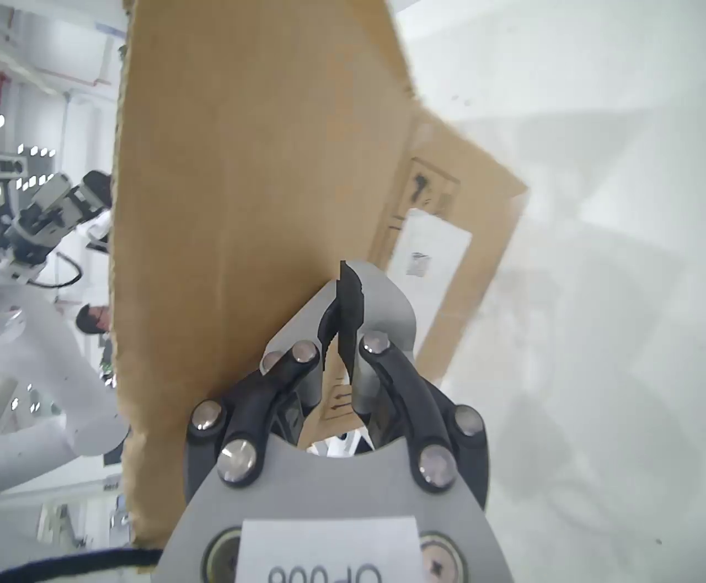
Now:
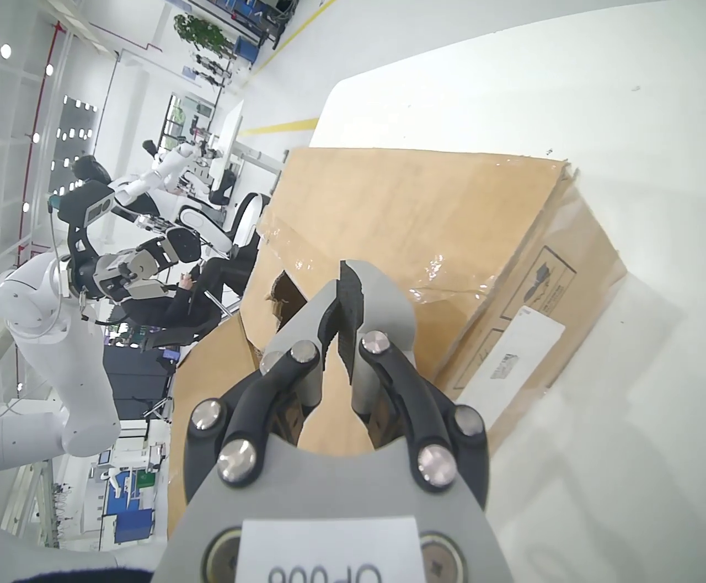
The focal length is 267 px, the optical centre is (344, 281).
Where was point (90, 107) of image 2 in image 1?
[47, 152]
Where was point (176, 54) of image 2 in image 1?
hidden
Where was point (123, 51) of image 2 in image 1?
[72, 90]
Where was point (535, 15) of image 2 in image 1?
out of view
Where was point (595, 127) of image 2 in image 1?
[484, 68]
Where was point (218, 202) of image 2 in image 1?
hidden
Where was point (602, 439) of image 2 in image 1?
[529, 308]
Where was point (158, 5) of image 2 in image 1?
[100, 39]
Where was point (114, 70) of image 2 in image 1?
[66, 111]
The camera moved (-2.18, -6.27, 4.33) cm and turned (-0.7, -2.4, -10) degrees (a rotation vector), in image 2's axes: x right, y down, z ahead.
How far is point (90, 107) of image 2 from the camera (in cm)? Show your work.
In image 1: (47, 152)
Lens distortion: too large to triangulate
Depth by eye ≈ 520.6 cm
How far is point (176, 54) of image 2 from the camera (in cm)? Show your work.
In image 1: hidden, so can't triangulate
Depth by eye ≈ 518.0 cm
